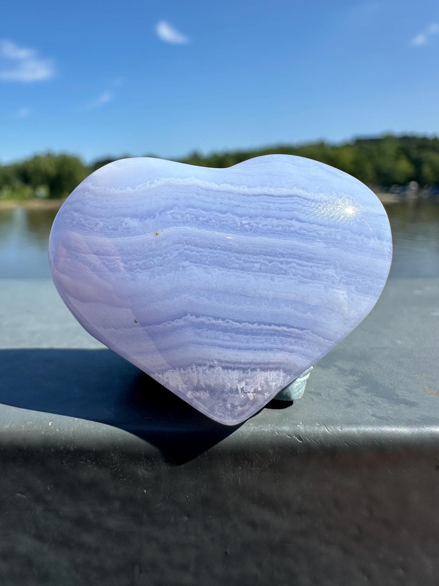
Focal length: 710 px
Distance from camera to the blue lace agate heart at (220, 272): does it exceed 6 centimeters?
Yes.
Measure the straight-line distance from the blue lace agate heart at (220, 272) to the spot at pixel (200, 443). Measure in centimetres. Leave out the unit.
3.4
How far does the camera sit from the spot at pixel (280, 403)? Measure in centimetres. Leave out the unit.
14.9
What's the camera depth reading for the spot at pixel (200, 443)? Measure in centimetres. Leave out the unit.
13.7
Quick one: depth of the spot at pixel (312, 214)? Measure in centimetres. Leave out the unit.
13.4
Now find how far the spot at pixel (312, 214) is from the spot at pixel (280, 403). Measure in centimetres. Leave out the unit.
4.1
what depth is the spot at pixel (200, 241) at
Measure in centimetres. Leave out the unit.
13.2
